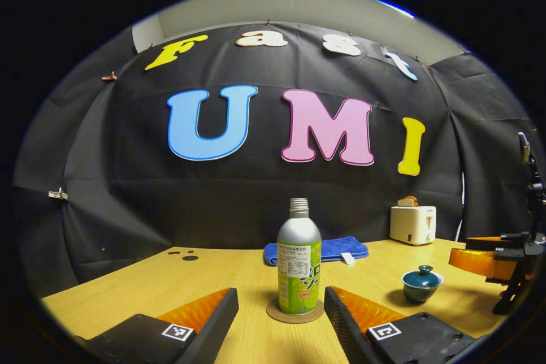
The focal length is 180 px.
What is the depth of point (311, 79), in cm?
47.7
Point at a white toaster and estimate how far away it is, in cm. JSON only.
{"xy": [412, 229], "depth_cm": 55.1}
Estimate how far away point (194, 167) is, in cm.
51.1
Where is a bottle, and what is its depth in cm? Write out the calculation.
Position in the image: (299, 235)
Endpoints: (277, 256), (320, 256)
Span in pixels = 320 - 277 = 43 px
Physical span ≈ 5.4 cm
Distance = focal length · physical span / span in pixels = 180 · 5.4 / 43 = 22.6 cm
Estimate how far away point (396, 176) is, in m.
0.599
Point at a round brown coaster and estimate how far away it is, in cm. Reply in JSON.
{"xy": [277, 314], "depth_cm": 22.3}
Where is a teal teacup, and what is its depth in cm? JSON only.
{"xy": [423, 281], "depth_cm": 19.5}
